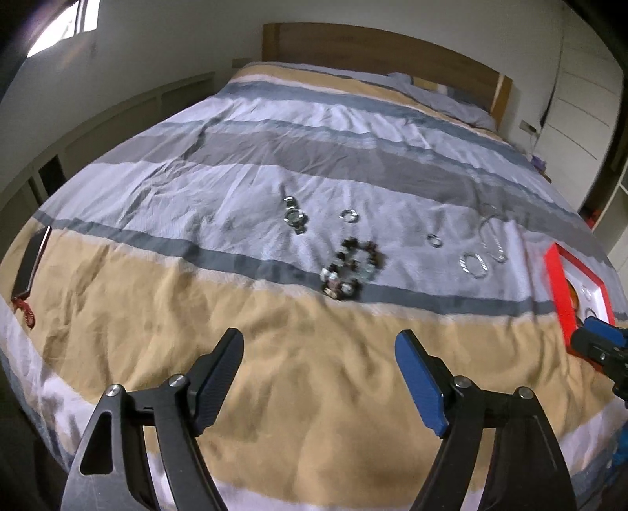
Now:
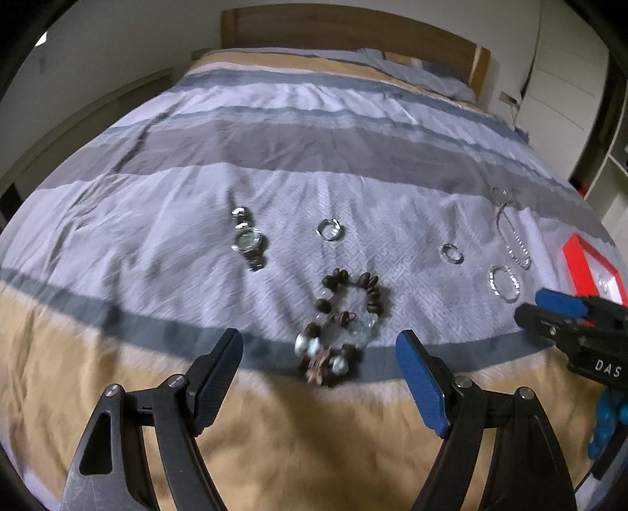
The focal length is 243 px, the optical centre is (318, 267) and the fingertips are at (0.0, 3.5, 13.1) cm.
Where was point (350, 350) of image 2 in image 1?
[355, 282]
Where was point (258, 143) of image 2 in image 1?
[300, 154]
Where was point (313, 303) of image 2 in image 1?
[334, 255]
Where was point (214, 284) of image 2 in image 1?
[271, 238]
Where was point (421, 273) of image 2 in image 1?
[406, 247]
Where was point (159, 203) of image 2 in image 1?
[227, 186]
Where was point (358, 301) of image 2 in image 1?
[363, 257]
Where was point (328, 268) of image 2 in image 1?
[346, 237]
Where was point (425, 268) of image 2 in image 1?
[411, 245]
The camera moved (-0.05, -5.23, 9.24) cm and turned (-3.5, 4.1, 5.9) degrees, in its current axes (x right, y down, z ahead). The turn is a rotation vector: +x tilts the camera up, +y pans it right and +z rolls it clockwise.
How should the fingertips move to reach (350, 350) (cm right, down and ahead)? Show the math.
Match in image 1: (355, 282)
Lens distortion: small
With the camera's turn undone = (355, 282) rotated by (3.5, -4.1, -5.9) degrees = (338, 264)
Shift in y = 264 − 350 = -86 px
Pixels from centre = 264 − 267 = -3 px
Depth = (focal length × move down − pixels from centre × move ahead) ÷ shift = (243 × (-5.23) − (-3) × 9.24) ÷ (-86) = (-1270.89 − (-27.72)) ÷ (-86) = -1243.17 ÷ (-86) = 14.5 cm
Right of the camera ≈ 2.0 cm
Down from the camera ≈ 5.2 cm
From the fingertips = (right, down, depth) − fingertips = (2.0, 5.2, 14.5) − (0.0, 3.5, 13.1) = (2.0, 1.7, 1.4) cm
Between the fingers? no
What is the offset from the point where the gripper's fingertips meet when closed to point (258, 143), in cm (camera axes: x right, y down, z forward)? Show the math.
Match in image 1: (300, 154)
Lens distortion: too large to triangulate
Depth by eye ≈ 28.6 cm
Right of the camera ≈ -8.0 cm
Down from the camera ≈ -16.6 cm
From the fingertips = (right, down, depth) − fingertips = (-8.0, -16.6, 28.6) − (0.0, 3.5, 13.1) = (-8.0, -20.1, 15.5) cm
Between the fingers? no
